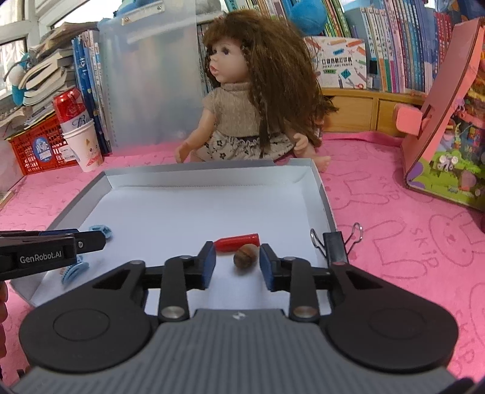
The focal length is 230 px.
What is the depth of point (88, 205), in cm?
26.9
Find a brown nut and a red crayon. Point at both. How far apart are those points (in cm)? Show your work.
Brown nut: pixel (245, 257), depth ≈ 17.6 cm
Red crayon: pixel (238, 242), depth ≈ 19.3 cm
Difference across the image ≈ 1.1 cm
Depth difference = 19.3 − 17.6 = 1.7 cm
Distance = √(difference across the image² + depth difference²) = √(1.1² + 1.7²) = 2.0 cm
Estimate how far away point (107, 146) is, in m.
0.43
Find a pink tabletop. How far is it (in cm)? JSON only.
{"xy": [394, 218], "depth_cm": 20.6}
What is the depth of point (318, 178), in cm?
22.7
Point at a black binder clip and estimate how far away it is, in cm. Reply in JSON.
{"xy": [335, 244], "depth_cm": 15.0}
